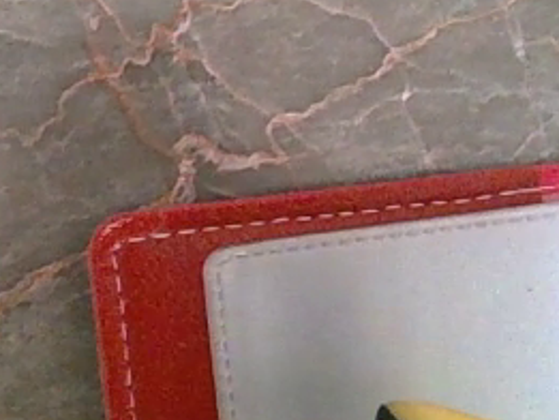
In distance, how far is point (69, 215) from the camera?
4.21 inches

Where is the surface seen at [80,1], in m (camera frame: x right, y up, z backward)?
(-0.025, 0.026, -0.103)

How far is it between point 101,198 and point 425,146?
4.3cm

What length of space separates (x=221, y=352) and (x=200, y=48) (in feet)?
0.128

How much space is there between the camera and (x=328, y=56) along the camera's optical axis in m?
0.111

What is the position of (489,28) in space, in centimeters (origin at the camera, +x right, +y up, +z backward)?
(2.7, 2.4, -11.5)

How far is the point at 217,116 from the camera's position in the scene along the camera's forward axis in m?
0.109

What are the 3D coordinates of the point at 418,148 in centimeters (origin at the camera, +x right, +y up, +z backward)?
(1.8, 0.8, -11.6)

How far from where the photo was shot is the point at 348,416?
4.57 inches

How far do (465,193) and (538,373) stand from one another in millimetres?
25

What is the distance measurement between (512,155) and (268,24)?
0.037 metres

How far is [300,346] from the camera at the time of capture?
11.2cm

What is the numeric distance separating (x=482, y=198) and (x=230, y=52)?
3.8cm

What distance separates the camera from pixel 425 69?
11.4 centimetres

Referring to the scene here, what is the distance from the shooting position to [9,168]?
104 mm

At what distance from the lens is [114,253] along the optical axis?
0.105 metres

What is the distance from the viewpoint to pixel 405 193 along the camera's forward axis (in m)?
0.114
